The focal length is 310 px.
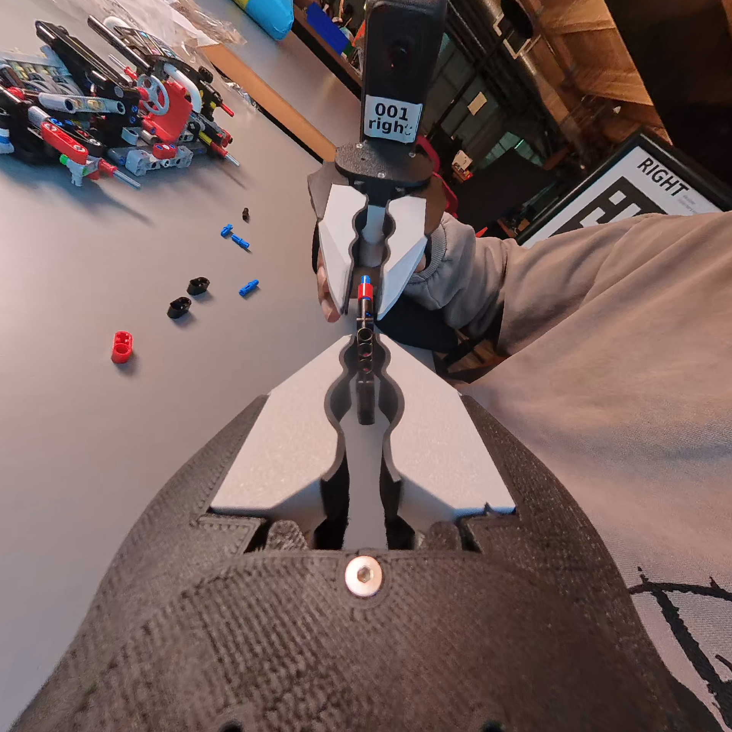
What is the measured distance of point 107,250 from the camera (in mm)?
190

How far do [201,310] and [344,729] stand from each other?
0.22 m

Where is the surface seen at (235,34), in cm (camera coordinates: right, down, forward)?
(-19.5, -49.5, 45.8)

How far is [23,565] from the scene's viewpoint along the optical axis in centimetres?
10.3

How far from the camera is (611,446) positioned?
0.23m

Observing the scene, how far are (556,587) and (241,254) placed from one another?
295 mm

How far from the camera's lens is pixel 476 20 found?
168.00 inches

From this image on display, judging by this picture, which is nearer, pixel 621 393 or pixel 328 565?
pixel 328 565

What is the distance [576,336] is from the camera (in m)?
0.29

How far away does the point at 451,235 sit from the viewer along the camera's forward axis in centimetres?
32.5

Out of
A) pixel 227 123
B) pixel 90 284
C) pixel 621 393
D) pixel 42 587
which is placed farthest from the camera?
pixel 227 123

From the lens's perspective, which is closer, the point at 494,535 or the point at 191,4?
the point at 494,535

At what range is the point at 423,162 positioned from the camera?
0.23m

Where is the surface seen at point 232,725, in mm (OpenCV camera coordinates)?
(-16, 43, 37)

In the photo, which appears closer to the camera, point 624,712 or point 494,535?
point 624,712

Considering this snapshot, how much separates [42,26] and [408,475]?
0.34 m

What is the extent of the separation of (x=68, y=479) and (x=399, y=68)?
275 millimetres

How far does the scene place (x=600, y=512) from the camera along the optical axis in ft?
0.70

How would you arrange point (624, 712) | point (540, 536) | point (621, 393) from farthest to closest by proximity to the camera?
point (621, 393) → point (540, 536) → point (624, 712)

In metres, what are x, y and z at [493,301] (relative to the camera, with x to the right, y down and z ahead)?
(0.161, -0.082, 0.387)

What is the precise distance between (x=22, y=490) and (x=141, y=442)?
0.127 ft

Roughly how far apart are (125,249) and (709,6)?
189.64 inches

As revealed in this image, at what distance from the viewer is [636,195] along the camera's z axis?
1.888 ft
